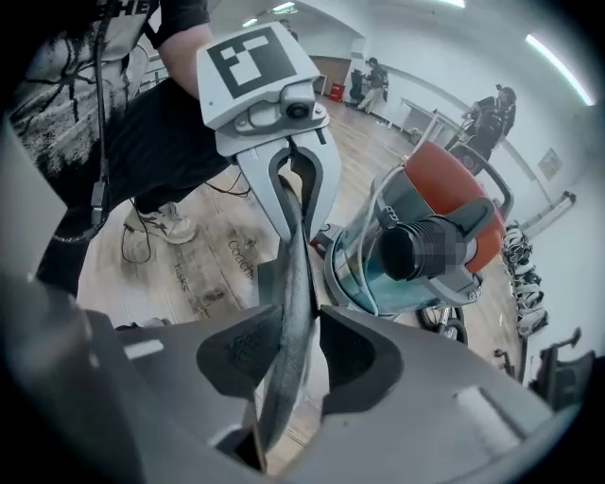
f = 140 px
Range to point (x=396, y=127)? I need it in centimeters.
279.0 centimeters

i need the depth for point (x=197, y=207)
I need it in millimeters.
503 millimeters

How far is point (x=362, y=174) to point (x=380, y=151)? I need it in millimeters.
729 millimeters

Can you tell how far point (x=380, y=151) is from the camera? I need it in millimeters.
1269 millimeters

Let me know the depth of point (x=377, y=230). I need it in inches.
8.6 inches

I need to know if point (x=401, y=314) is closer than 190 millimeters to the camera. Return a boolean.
False

